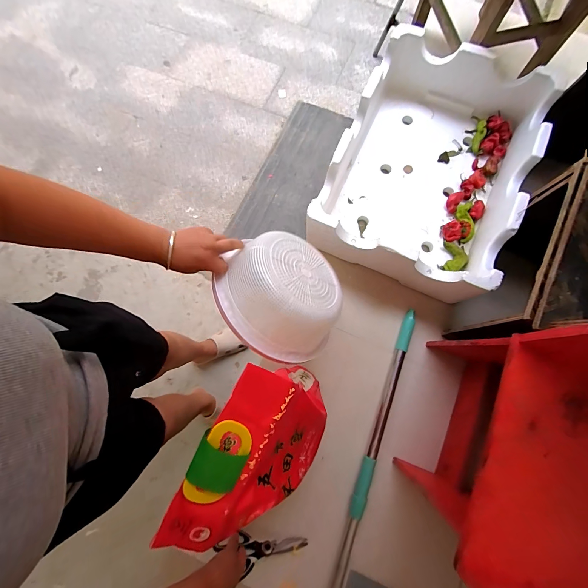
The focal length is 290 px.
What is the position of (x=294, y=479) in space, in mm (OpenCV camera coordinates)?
(1, 304, 468)

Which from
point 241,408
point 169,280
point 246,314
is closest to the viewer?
point 241,408

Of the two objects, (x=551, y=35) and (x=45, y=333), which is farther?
(x=551, y=35)

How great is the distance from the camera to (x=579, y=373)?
39.3cm

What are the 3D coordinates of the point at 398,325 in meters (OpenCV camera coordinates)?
(0.270, 0.080, 0.736)

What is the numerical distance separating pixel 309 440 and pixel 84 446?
0.332 m

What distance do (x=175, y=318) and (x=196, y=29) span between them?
1.742 metres

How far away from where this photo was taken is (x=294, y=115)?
1526 millimetres

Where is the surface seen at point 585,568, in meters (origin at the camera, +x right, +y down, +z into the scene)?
(0.371, 0.349, 0.364)

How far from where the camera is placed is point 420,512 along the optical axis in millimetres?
667

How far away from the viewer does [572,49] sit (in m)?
0.927

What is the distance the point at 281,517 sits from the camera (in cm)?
66.4

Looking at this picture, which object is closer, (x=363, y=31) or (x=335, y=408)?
(x=335, y=408)

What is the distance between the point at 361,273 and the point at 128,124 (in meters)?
1.568

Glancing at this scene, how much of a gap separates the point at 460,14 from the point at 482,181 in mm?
1244

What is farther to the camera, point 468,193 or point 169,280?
point 169,280

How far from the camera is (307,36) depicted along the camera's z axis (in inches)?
68.53

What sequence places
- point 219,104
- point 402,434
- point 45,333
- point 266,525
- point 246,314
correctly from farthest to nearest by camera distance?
point 219,104, point 402,434, point 266,525, point 246,314, point 45,333

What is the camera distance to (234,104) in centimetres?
156.8

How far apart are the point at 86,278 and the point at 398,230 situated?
4.411 feet

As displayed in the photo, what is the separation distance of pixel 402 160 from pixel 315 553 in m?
1.004

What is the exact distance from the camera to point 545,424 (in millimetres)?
393

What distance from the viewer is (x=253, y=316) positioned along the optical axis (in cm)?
49.3
